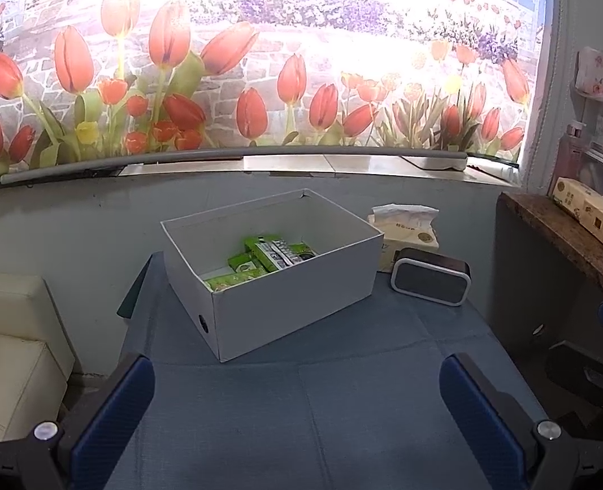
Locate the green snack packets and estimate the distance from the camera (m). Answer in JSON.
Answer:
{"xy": [272, 257], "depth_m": 0.579}

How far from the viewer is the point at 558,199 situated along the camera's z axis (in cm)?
76.1

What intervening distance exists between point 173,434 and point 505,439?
0.369 meters

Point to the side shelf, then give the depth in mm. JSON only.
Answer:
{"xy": [565, 232], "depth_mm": 627}

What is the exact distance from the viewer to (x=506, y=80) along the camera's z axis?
70.4cm

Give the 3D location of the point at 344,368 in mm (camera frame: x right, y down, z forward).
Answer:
(57, 165, 441)

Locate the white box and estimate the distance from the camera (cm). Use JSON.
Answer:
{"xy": [300, 294], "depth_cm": 46.6}

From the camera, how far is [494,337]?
497 millimetres

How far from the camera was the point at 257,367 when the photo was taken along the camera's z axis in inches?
17.05

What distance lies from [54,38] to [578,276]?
177.5 cm

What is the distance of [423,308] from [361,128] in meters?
0.391

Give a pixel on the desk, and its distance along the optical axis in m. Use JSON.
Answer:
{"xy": [361, 429], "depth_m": 0.358}

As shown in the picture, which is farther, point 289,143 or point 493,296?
point 493,296

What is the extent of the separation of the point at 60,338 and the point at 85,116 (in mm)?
656

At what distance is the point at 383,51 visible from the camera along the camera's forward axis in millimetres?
615

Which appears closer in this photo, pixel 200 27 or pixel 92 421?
pixel 92 421

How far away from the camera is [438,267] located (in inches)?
21.53

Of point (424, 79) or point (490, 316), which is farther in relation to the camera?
point (490, 316)

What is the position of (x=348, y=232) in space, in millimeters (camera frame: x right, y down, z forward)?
(81, -21, 590)

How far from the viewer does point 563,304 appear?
44.68 inches

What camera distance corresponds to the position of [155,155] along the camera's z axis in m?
0.622
